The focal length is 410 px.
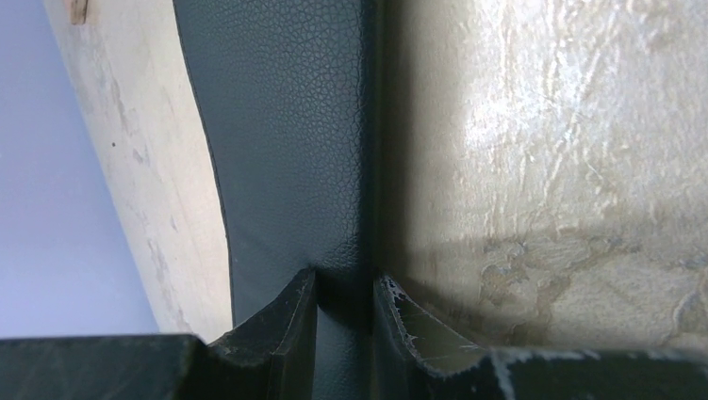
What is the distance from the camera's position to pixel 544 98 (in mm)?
93

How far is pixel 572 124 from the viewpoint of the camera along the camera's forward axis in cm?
9.0

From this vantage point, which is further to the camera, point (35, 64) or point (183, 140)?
point (35, 64)

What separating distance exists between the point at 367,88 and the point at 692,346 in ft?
0.32

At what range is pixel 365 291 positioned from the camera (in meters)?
0.14

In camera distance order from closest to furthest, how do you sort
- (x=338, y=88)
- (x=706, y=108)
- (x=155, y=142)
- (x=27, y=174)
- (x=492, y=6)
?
(x=706, y=108), (x=492, y=6), (x=338, y=88), (x=155, y=142), (x=27, y=174)

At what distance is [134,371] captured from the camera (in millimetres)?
31

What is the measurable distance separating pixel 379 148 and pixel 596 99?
59 millimetres

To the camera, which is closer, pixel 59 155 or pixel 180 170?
pixel 180 170

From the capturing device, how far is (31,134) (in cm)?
63.4

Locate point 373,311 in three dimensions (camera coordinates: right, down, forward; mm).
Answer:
(7, 39, 143)

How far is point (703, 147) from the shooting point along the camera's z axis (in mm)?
74

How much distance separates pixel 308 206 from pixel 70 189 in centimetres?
67.4

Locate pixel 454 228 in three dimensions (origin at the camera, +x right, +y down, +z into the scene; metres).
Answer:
(0.030, 0.009, 0.124)

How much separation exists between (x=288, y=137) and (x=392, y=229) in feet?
0.16

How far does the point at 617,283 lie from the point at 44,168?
77.6cm

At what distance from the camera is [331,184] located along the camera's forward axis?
0.13m

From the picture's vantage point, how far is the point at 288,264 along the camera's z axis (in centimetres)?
16.3

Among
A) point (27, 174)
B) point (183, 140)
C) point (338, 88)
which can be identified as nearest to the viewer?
point (338, 88)

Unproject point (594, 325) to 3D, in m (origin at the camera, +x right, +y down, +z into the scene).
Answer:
(0.058, 0.031, 0.098)

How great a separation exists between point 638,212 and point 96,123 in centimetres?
65.4

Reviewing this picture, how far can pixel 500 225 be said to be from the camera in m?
0.11

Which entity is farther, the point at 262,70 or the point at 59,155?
the point at 59,155
